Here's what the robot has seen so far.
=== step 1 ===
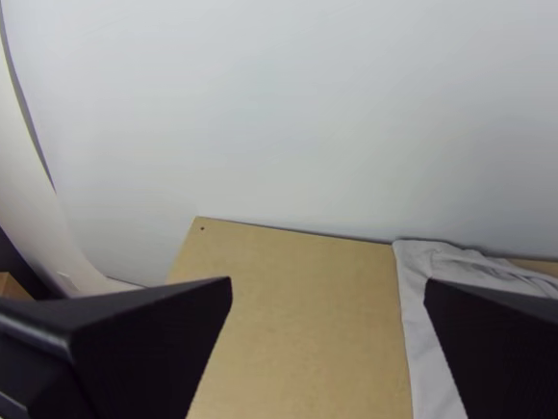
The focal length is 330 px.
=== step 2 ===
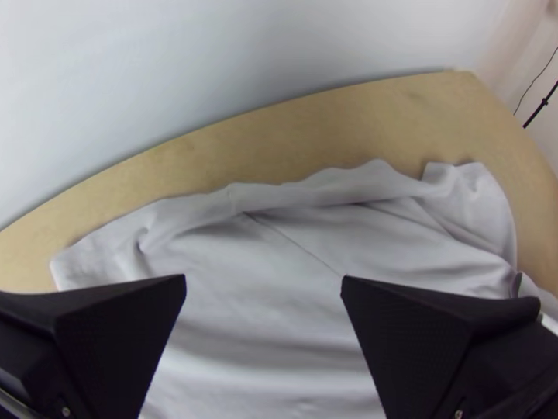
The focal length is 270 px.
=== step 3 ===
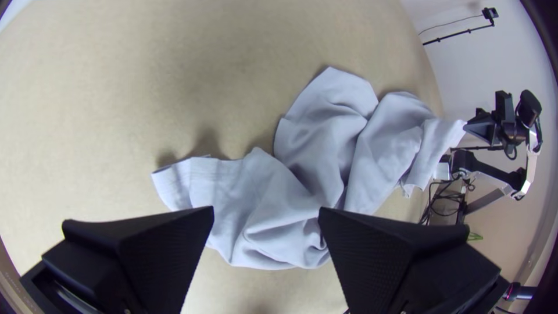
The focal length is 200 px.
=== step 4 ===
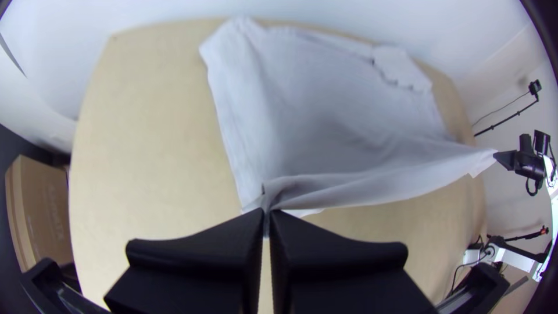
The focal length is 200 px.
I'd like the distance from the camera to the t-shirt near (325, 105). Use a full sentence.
The estimated depth of the t-shirt near (325, 105) from the camera is 0.320 metres.
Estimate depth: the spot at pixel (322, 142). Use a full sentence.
Seen from the camera, the spot at pixel (322, 142) lies at a depth of 0.286 metres.
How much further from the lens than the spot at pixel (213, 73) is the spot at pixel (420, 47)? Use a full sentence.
The spot at pixel (420, 47) is more remote from the camera than the spot at pixel (213, 73) by 0.164 metres.
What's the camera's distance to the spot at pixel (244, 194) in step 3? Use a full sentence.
Seen from the camera, the spot at pixel (244, 194) in step 3 lies at a depth of 0.180 metres.
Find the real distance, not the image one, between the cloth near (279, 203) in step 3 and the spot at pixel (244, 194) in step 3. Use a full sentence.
A straight line from the cloth near (279, 203) in step 3 to the spot at pixel (244, 194) in step 3 would be 0.046 metres long.
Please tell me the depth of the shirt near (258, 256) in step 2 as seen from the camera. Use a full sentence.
The shirt near (258, 256) in step 2 appears at a camera distance of 0.180 metres.
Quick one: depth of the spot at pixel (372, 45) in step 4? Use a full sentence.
The distance between the lens and the spot at pixel (372, 45) in step 4 is 0.428 metres.
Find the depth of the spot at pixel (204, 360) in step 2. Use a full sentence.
The distance from the camera to the spot at pixel (204, 360) in step 2 is 0.144 metres.
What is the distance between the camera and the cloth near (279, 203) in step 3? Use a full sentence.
Looking through the camera, the cloth near (279, 203) in step 3 is about 0.144 metres away.
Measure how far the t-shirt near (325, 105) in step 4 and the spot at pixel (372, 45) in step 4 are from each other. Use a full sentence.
The real-world distance between the t-shirt near (325, 105) in step 4 and the spot at pixel (372, 45) in step 4 is approximately 0.310 metres.
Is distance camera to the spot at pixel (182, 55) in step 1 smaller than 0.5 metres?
yes
